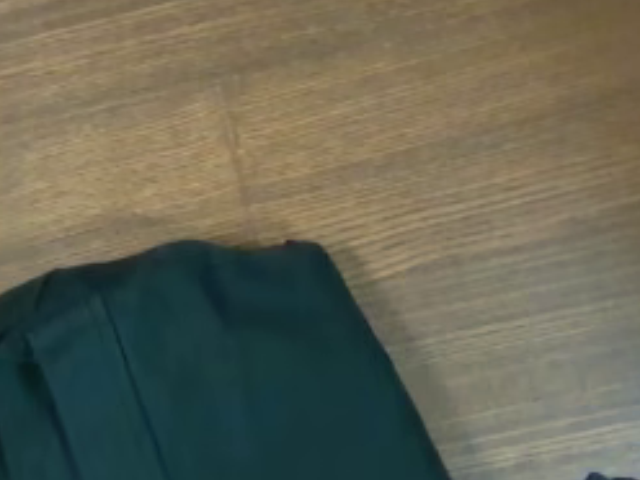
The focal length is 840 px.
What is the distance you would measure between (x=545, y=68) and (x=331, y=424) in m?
0.18

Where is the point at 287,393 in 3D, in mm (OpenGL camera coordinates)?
(-13, -58, -324)

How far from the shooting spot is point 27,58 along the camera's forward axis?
36.5 centimetres

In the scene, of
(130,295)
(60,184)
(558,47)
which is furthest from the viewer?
(558,47)

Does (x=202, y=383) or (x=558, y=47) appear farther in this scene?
(x=558, y=47)

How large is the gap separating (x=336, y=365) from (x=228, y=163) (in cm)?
10.1

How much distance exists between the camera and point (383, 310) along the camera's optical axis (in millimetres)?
368

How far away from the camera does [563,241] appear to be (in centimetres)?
38.0

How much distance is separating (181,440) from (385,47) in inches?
7.61

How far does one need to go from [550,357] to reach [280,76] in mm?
167

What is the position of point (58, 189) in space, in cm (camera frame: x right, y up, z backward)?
(-11.7, 2.2, -36.0)

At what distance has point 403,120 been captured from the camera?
37.9cm

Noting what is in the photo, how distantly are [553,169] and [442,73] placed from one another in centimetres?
6.3

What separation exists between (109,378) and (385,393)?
0.11m

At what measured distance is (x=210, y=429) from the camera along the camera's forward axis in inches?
12.32

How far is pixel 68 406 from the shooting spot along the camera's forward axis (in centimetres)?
30.3

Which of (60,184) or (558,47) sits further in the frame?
(558,47)

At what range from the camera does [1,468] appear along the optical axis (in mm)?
312

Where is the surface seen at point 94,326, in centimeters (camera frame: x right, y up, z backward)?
(-8.5, -3.2, -30.5)

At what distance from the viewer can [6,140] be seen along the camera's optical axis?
360 millimetres

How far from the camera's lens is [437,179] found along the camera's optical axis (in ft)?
1.24

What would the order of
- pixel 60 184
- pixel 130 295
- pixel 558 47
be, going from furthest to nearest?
pixel 558 47 → pixel 60 184 → pixel 130 295

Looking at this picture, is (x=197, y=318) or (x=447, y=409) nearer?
(x=197, y=318)
